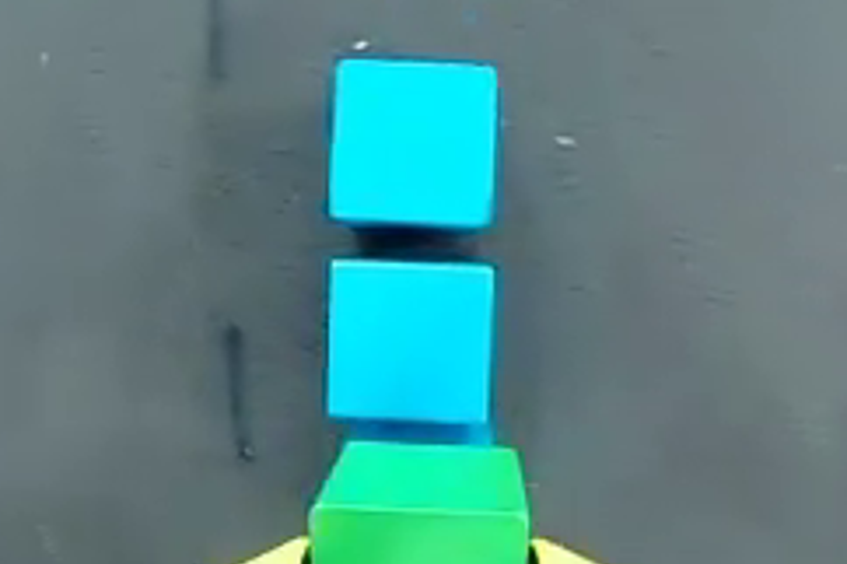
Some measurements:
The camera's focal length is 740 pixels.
### What's the straight distance from the blue cube located at 411,124 over to the green cube located at 421,527?
0.073 m

### The blue cube located at 411,124 — how wide is it in reality?
0.030 m

### So how far away from us is the green cube located at 421,527 in this picture?
0.098 m

### Depth reading at the blue cube located at 411,124?
0.135 m

